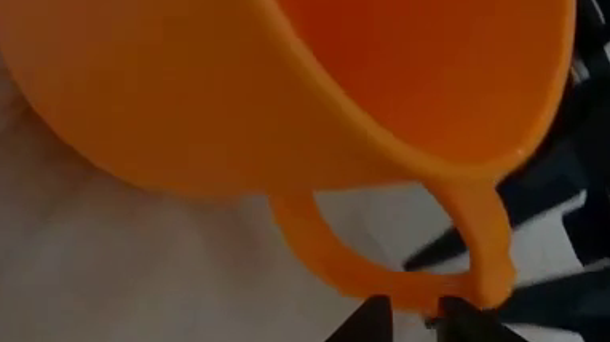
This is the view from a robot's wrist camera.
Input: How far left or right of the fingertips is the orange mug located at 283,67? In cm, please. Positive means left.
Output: 2.1
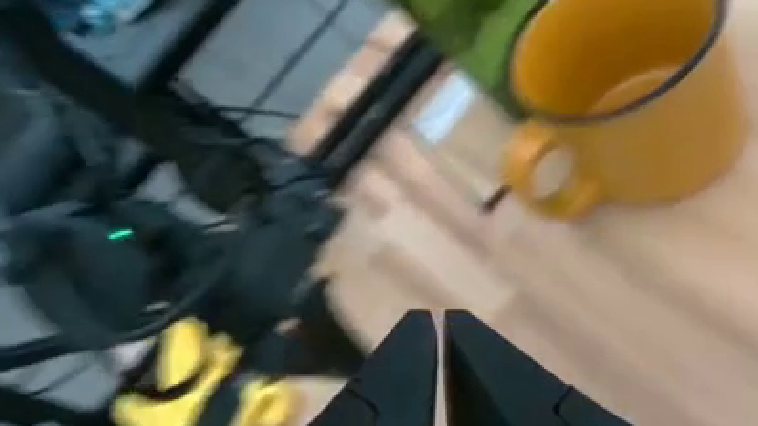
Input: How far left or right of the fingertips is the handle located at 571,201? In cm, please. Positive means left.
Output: -9.3
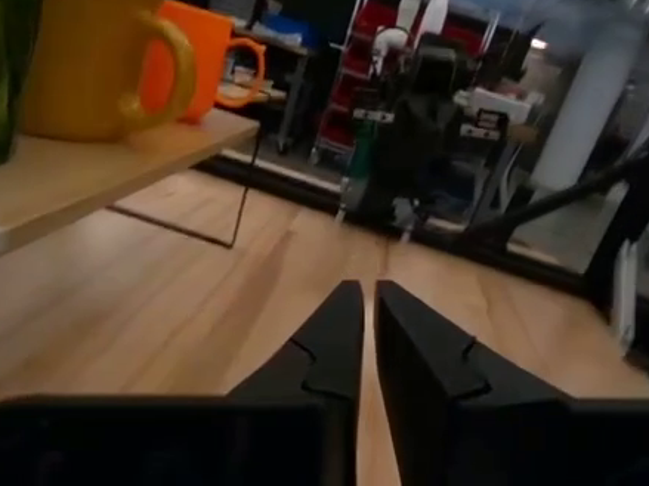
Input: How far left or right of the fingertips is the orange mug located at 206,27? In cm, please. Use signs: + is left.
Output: 11.2
